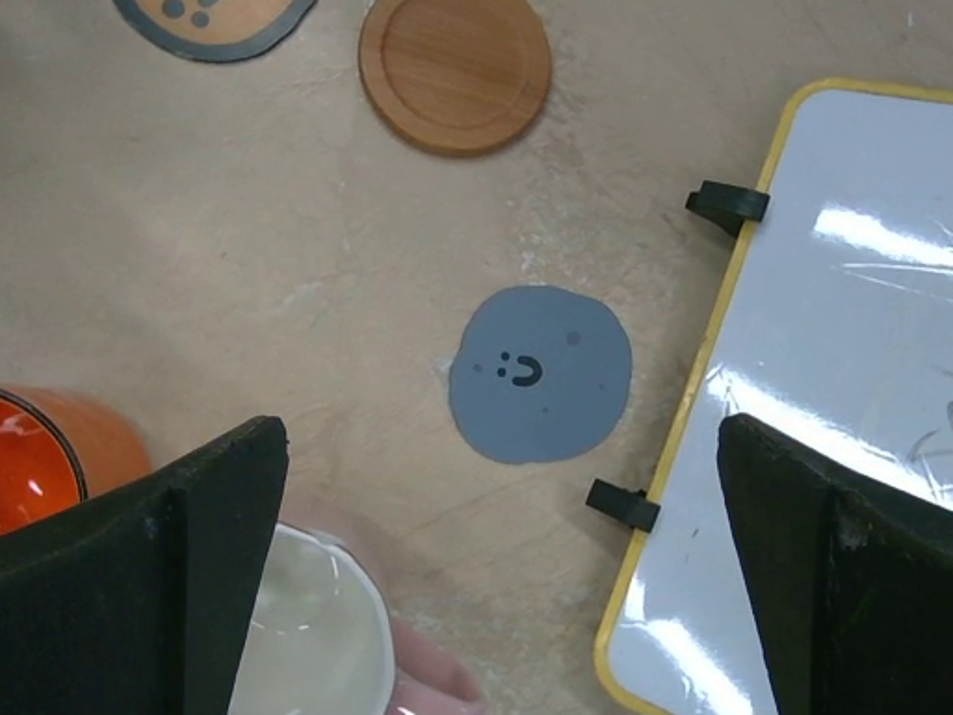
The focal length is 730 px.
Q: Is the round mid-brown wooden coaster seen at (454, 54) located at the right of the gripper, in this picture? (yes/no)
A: no
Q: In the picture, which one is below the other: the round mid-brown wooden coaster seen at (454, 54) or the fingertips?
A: In the picture, the fingertips are below the round mid-brown wooden coaster seen at (454, 54).
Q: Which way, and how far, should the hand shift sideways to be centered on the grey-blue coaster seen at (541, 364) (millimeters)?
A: Should be 18 mm right.
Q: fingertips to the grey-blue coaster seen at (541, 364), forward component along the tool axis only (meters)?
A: The grey-blue coaster seen at (541, 364): 0.128 m.
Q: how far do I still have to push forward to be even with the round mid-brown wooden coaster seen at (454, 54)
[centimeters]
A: Still 23.9 cm.
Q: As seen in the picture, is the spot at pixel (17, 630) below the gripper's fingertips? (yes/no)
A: Yes.
